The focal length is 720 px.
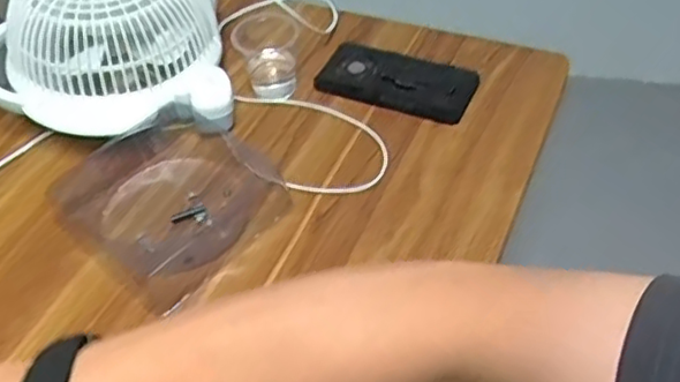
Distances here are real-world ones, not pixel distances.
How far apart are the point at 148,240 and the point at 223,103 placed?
0.555ft

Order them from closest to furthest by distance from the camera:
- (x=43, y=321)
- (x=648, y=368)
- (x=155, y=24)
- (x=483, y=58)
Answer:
(x=648, y=368), (x=43, y=321), (x=155, y=24), (x=483, y=58)

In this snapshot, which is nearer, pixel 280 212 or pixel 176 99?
pixel 280 212

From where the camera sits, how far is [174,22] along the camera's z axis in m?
0.766

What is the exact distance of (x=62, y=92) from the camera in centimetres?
73.0

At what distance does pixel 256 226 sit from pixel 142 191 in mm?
140

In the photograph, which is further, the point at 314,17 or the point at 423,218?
the point at 314,17

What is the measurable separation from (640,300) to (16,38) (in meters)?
0.676

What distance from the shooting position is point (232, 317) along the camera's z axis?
12.66 inches

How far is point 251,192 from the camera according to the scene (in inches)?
27.73

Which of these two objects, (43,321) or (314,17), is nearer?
(43,321)

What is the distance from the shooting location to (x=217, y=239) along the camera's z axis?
665 millimetres

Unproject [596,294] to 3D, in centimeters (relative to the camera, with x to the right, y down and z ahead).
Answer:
(10.5, 4.2, 29.5)

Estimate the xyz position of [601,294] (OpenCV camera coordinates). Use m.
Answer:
(0.107, 0.042, 0.296)

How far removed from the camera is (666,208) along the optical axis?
2.353 feet

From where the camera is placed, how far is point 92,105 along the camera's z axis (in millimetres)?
731

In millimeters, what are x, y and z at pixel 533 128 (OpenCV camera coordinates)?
(207, -67, 775)

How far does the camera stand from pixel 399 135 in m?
0.759

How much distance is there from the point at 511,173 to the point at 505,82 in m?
0.130

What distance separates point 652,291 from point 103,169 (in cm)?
55.1

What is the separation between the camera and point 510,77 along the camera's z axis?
2.635 feet

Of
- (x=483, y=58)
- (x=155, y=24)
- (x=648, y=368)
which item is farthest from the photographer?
(x=483, y=58)

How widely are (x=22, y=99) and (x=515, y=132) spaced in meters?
0.513
